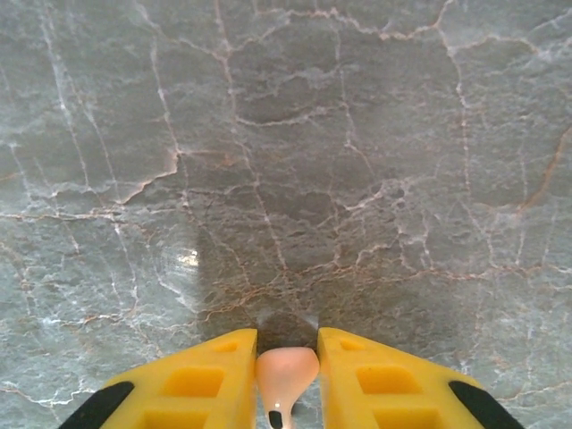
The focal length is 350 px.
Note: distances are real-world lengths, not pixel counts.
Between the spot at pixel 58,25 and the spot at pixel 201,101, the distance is 31mm.
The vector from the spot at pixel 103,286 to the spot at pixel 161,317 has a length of 17mm.
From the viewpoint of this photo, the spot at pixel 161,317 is 92mm away.
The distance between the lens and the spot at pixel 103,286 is 90mm.
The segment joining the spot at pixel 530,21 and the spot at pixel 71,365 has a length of 138mm.
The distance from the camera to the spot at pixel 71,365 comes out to 100mm.
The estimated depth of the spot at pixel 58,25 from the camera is 68mm.
